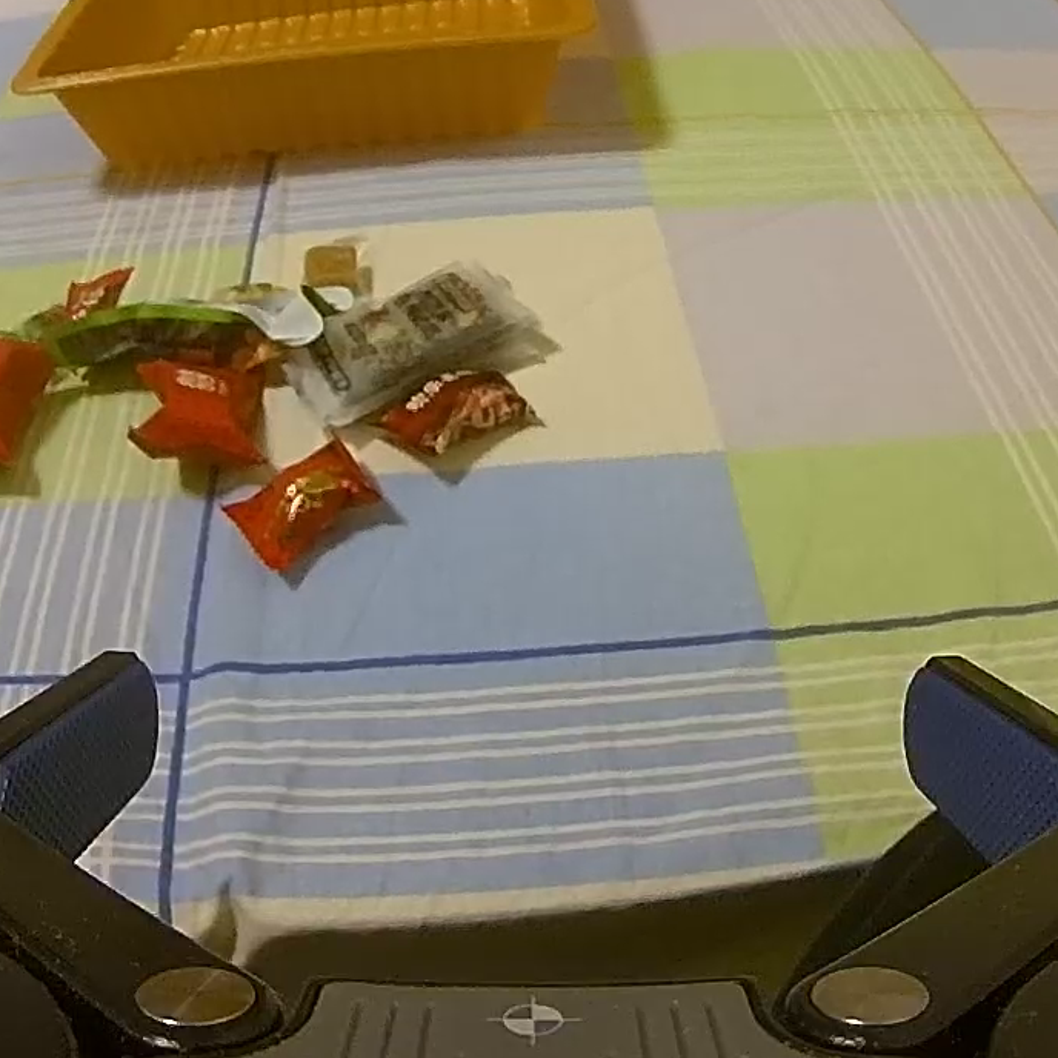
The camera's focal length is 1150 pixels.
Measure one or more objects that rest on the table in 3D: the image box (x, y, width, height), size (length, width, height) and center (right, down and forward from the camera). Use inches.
red snack packet: [223, 435, 158, 139], [1.6, 1.0, 0.6], [-2.8, -0.2, 14.2] in
red snack packet: [131, 360, 135, 106], [1.8, 1.6, 1.0], [-4.4, -1.4, 15.1] in

